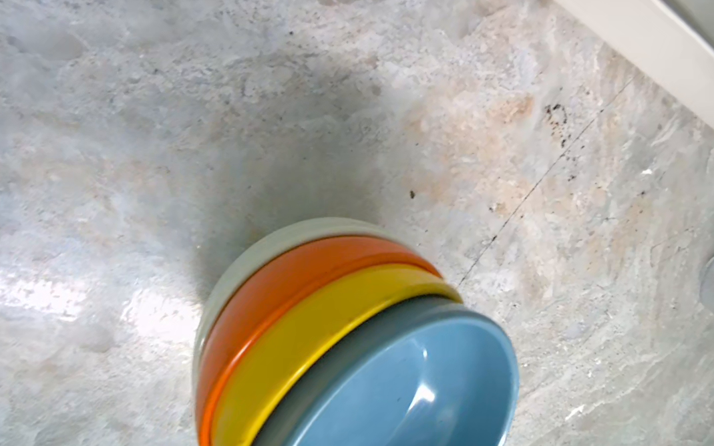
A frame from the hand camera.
the spot at pixel (211,346) vs the spot at pixel (467,50) closest - The spot at pixel (211,346).
the spot at pixel (552,79) vs the spot at pixel (212,143) closest - The spot at pixel (212,143).
the spot at pixel (361,281) vs the spot at pixel (180,283) closest - The spot at pixel (361,281).
the spot at pixel (338,21) observed depth - 0.226 meters.
d(the spot at pixel (467,50), the spot at pixel (212,143)) - 0.143 meters.
direct distance the spot at pixel (338,21)–the spot at pixel (211,346) - 0.150 meters.
